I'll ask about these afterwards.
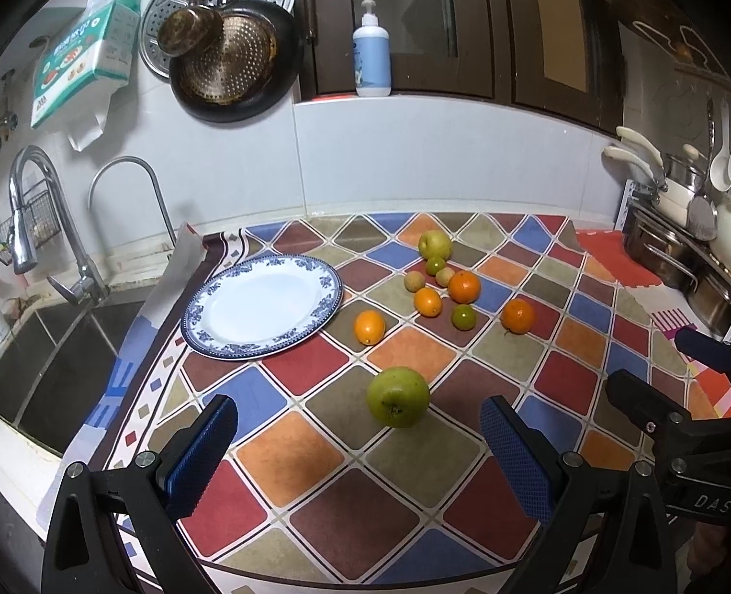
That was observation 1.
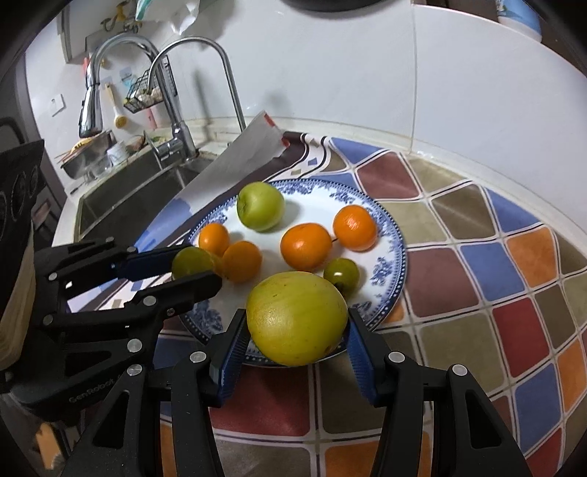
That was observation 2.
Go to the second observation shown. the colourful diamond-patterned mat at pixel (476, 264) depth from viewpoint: 6.7 inches
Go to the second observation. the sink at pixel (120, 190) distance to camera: 20.7 inches
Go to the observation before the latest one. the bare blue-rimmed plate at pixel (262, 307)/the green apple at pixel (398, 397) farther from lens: the bare blue-rimmed plate
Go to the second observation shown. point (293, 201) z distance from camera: 10.2 inches
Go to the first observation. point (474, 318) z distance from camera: 12.2 inches
